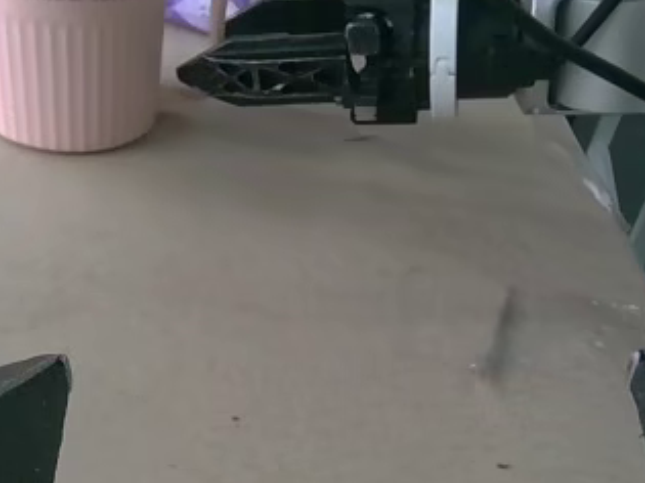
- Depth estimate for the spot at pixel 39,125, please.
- 33.7 cm
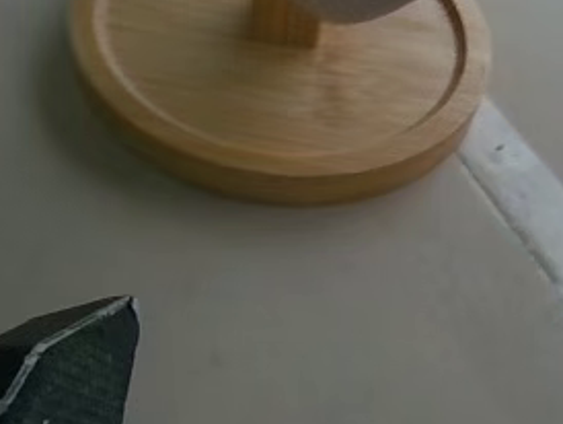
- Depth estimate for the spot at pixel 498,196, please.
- 22.0 cm
